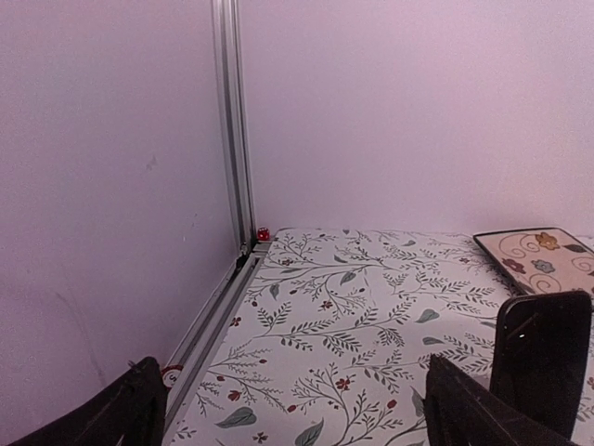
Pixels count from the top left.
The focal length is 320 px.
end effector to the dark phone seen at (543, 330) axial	0.027 metres
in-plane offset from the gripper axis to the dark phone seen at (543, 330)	0.134 metres to the right, 0.022 metres down
